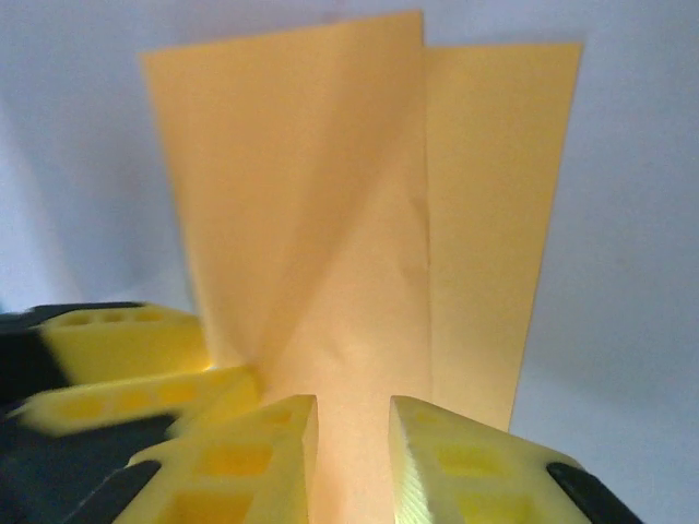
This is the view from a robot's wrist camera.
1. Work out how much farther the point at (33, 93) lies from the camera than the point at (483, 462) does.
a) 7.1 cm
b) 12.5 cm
b)
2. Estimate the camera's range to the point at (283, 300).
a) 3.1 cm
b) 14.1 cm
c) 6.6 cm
b)
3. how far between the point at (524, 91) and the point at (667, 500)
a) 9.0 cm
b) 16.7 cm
a)
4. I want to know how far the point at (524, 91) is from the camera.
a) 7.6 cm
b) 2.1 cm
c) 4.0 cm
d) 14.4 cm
a)
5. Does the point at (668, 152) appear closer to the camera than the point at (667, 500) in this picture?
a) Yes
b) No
a)
